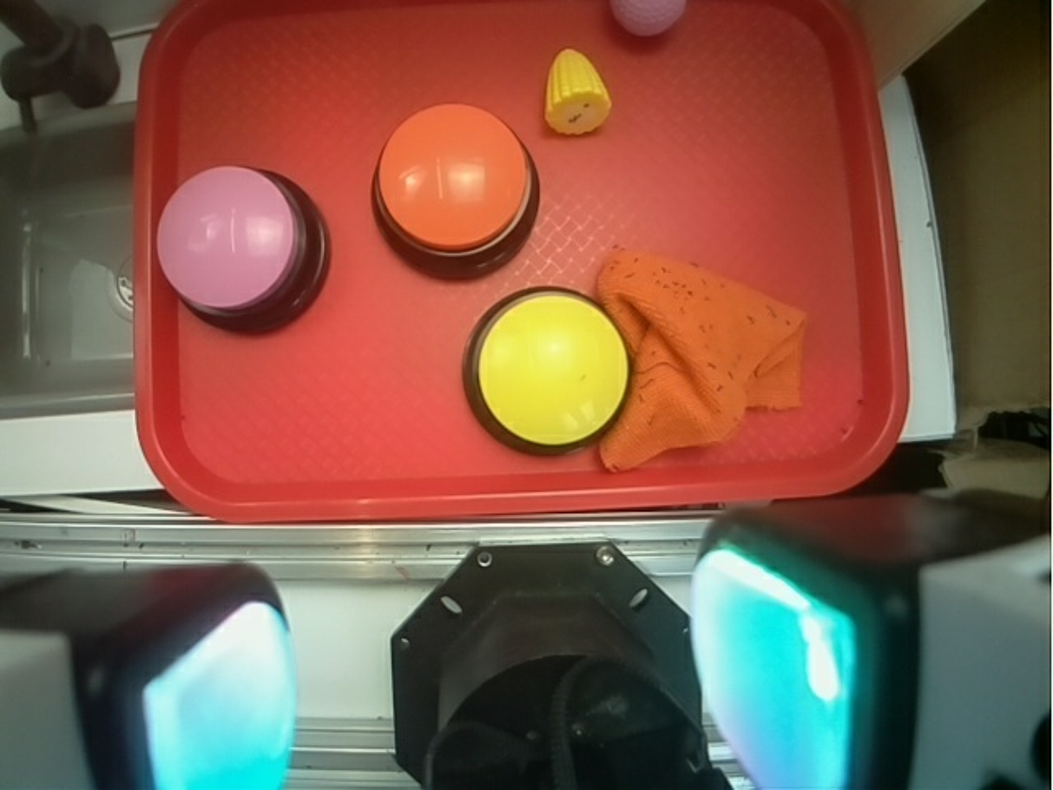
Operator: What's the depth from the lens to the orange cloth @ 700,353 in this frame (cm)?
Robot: 25.2 centimetres.
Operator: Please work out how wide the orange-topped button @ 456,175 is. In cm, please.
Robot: 7.4 centimetres.
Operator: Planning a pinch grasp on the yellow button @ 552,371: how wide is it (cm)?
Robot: 8.1 centimetres.
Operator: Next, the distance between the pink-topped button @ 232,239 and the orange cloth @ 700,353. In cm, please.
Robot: 23.1 centimetres.
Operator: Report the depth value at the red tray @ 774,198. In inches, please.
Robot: 11.6 inches.
